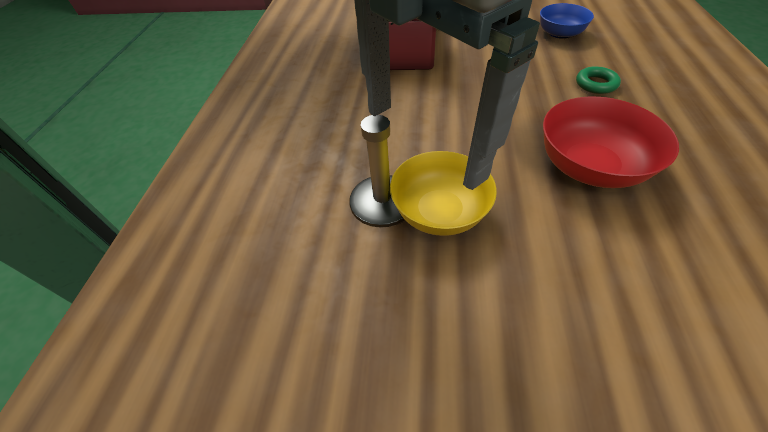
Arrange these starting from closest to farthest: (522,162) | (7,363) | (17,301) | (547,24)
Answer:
(522,162)
(547,24)
(7,363)
(17,301)

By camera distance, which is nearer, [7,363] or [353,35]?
[353,35]

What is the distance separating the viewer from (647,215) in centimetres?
45.1

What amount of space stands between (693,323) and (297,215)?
0.458 m

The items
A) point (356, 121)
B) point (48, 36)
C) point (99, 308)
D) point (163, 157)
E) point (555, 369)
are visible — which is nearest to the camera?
point (555, 369)

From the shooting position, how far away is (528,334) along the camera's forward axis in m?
0.368

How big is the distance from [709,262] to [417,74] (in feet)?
1.707

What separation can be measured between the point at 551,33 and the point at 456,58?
199 mm

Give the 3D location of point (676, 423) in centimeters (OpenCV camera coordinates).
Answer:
(25.3, 17.9, 31.3)

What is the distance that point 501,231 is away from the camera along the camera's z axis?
17.68 inches

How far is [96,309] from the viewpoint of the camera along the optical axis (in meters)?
0.414

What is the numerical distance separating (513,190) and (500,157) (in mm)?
66

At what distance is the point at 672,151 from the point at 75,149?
2.553 meters

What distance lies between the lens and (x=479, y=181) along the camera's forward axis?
1.042 feet

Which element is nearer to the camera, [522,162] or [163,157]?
[522,162]

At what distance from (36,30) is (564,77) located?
416.7 cm

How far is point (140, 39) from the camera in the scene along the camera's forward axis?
277.1 centimetres

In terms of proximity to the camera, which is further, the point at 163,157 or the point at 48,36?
the point at 48,36

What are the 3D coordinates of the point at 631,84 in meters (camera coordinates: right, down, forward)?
(0.427, -0.227, 0.625)

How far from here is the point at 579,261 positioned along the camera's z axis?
41.7 centimetres

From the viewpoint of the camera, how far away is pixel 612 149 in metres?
0.517

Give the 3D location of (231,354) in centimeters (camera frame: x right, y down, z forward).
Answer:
(-15.7, 14.3, 37.3)

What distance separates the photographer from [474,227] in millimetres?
455
